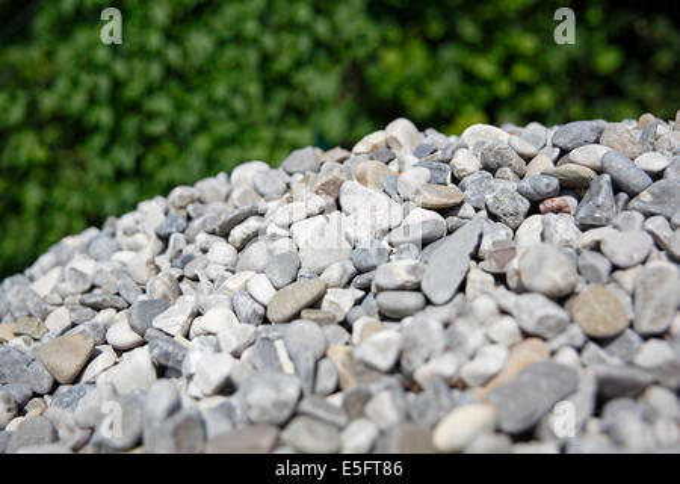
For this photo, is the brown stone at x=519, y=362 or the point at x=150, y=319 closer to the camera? brown stone at x=519, y=362
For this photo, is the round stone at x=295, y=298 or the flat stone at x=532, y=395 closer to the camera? flat stone
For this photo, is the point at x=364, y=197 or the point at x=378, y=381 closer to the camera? point at x=378, y=381
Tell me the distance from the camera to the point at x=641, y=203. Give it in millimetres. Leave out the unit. 534
